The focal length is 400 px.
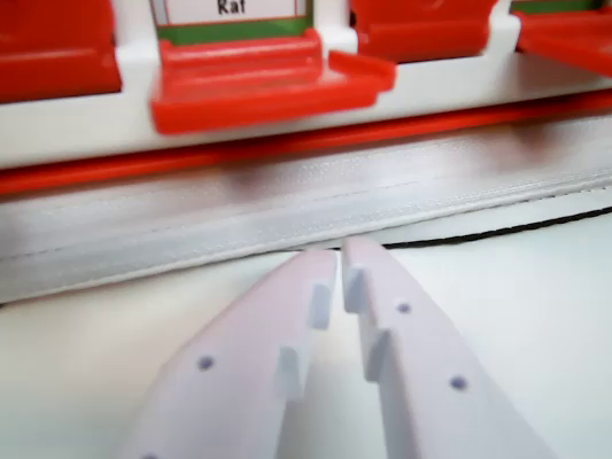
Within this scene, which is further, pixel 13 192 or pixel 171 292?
pixel 171 292

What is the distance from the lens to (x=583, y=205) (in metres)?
0.10

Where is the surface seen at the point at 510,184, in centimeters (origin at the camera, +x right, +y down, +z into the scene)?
(4.7, -1.1, 9.4)

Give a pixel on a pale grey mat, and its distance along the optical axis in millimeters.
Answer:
(271, 197), 79 millimeters

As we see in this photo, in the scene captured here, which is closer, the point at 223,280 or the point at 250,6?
the point at 250,6

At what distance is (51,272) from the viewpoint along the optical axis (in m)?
0.07

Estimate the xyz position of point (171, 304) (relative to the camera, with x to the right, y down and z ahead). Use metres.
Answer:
(-0.028, 0.016, 0.084)

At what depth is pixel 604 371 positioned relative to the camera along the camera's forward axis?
0.333 feet

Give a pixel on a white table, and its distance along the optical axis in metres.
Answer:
[570,284], 0.105 metres

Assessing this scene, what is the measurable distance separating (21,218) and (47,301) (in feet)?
0.07

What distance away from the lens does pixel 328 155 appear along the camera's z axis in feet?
0.26

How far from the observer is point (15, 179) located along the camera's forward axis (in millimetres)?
64

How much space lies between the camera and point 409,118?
3.20 inches

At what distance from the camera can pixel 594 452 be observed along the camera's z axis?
0.09 meters

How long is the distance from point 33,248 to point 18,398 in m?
0.03

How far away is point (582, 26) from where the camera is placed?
0.08 metres

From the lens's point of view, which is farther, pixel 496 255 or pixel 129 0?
pixel 496 255

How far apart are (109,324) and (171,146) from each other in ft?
0.13
